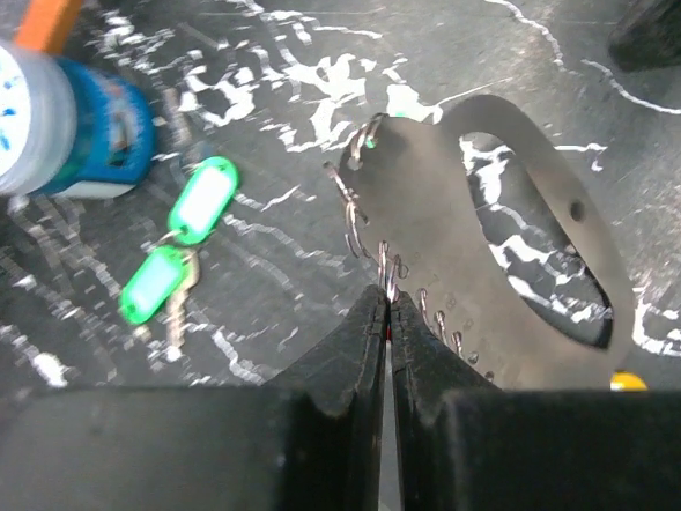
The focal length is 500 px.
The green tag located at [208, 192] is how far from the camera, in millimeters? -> Its depth is about 248 mm.
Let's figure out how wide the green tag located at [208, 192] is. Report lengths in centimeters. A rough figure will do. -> It measures about 2 cm.
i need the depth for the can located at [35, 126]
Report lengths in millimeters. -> 195 mm, roughly.
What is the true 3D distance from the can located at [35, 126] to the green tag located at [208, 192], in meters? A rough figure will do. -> 0.08 m or so.
